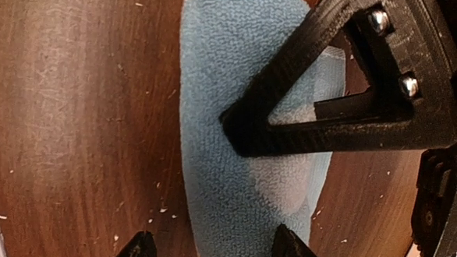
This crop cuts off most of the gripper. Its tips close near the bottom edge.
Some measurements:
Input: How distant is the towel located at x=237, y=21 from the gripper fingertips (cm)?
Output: Estimated at 8.2 cm.
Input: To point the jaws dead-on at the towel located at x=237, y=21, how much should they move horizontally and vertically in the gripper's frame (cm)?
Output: It's 0.7 cm right and 7.8 cm up.
